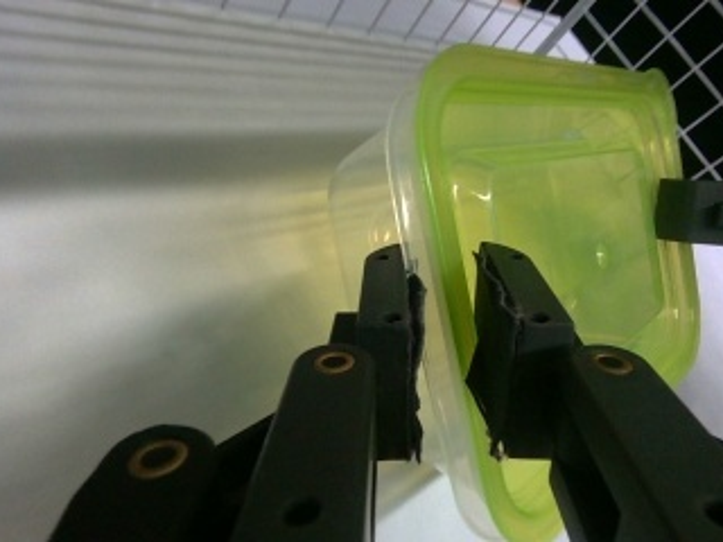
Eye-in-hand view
**What depth would a depth sensor at the camera report for the surface at (267, 369)? Give it in centimetres.**
12.9

**Please verify whether the lens is less than 9cm from the surface at (73, 105).**
no

**Could you estimate how much farther the surface at (376, 132) is from the camera than the surface at (507, 235)? Give it in centimetres.**
3.2

**Depth reading at the surface at (294, 301)? Give it in centimetres.**
14.2

**Judge whether the surface at (590, 466) lies more than 3cm away from the camera.**
yes

**If I'm looking through this camera, how far away is the surface at (276, 301)? Give it in centimetres.**
13.9

**Please estimate how far the surface at (73, 105) lies from the surface at (276, 301). Give it in centimetres.**
7.6

